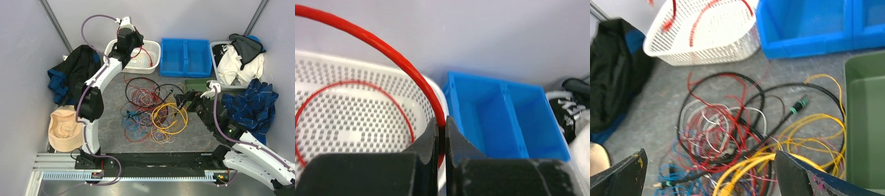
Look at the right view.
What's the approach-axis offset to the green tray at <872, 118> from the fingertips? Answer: around 14.2 centimeters
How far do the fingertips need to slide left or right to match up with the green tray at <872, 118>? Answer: right: 23.8 centimeters
